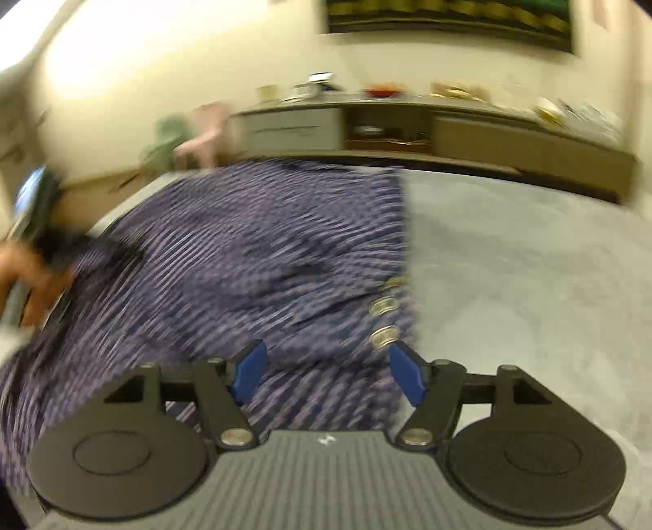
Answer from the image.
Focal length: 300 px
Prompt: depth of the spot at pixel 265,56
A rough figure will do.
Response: The camera's distance to the spot at pixel 265,56 comes out to 1.6 m.

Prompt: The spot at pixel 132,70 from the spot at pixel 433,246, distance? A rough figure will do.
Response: A straight line from the spot at pixel 132,70 to the spot at pixel 433,246 would be 2.9 m long.

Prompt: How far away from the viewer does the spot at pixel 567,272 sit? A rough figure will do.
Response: The distance from the camera to the spot at pixel 567,272 is 0.3 m.

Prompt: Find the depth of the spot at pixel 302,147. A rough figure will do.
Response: In camera coordinates, the spot at pixel 302,147 has a depth of 1.6 m.

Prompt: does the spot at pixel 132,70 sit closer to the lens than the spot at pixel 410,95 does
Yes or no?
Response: No

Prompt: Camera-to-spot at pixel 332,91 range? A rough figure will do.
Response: From the look of it, the spot at pixel 332,91 is 1.5 m from the camera.

